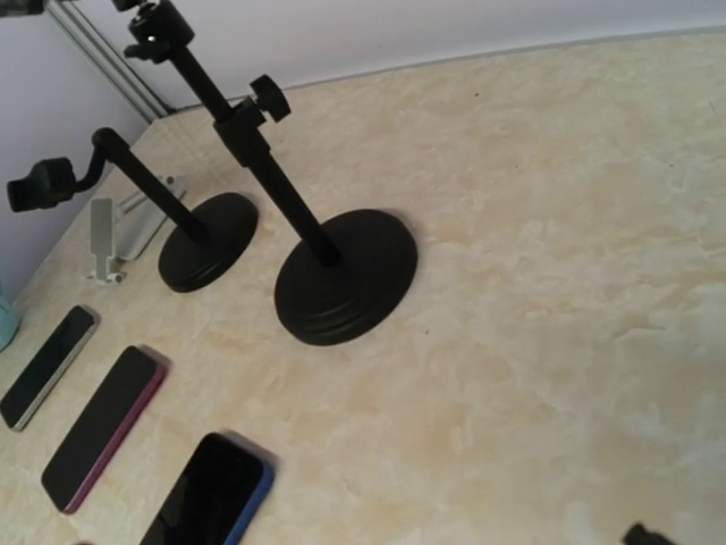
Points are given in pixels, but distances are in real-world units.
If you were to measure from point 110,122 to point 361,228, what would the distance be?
2.175 feet

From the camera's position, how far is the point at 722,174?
30.5 cm

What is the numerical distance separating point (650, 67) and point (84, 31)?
80.9 cm

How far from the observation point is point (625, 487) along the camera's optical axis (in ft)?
0.775

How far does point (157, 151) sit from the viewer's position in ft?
2.619

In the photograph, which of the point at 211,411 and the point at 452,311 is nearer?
the point at 452,311

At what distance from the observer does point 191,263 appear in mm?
521

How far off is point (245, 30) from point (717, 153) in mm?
561

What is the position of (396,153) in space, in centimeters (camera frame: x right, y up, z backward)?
(3.3, 10.1, -48.3)

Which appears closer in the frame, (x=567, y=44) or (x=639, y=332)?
(x=639, y=332)

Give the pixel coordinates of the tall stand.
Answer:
[346, 273]

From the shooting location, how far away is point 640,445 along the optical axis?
0.801 ft

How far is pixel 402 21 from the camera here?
22.12 inches

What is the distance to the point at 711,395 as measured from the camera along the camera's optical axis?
23.9 centimetres

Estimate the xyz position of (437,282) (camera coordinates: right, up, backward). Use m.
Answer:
(0.052, -0.006, -0.371)

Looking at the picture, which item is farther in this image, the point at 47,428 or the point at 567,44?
the point at 47,428

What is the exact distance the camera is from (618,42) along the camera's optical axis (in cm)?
42.7

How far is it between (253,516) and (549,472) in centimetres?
17.6
